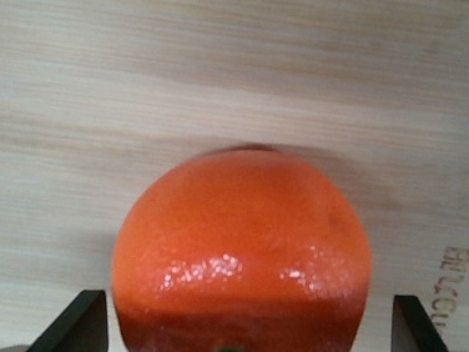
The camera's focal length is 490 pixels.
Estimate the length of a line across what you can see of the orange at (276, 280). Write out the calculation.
Real size ≈ 7.0 cm
Endpoints: (112, 280), (368, 280)
Apparent size = 368 − 112 = 256 px
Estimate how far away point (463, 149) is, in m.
0.162
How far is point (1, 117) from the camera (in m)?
0.160
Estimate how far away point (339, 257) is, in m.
0.126
